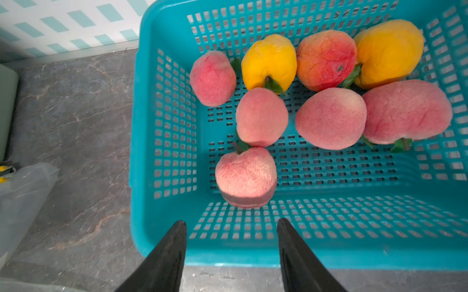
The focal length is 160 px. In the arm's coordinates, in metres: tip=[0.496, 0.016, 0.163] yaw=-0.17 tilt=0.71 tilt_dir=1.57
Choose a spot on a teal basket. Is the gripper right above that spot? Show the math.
Teal basket: at (376, 207)
Where the gripper would land: (243, 209)
Error right in the picture ≈ 0.145 m
Error up in the picture ≈ 0.004 m
Picture right, in the arm's axes = (cos(yaw), sin(yaw)) = (cos(-0.17), sin(-0.17)) = (0.986, -0.169)
Picture up, in the arm's axes = (-sin(yaw), cos(yaw)) = (0.169, 0.986)
Move = error right * picture right + error up * picture up = 0.145 * (0.986, -0.169) + 0.004 * (0.169, 0.986) = (0.144, -0.021) m
Goal = tip + move = (0.496, 0.016) + (0.144, -0.021) = (0.640, -0.005) m
Length of the move = sqrt(0.144^2 + (-0.021)^2) = 0.146 m
Lined up (within 0.02 m)? 0.146 >= 0.02, so no
